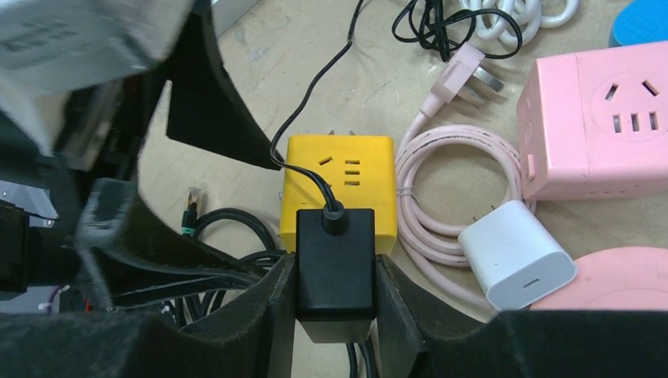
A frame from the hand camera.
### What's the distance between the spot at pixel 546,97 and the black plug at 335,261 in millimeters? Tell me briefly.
Estimated: 117 millimetres.

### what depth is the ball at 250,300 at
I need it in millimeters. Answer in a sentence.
I can't answer that: there isn't a ball in the photo.

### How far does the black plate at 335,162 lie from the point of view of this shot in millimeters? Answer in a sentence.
There isn't a black plate in this view.

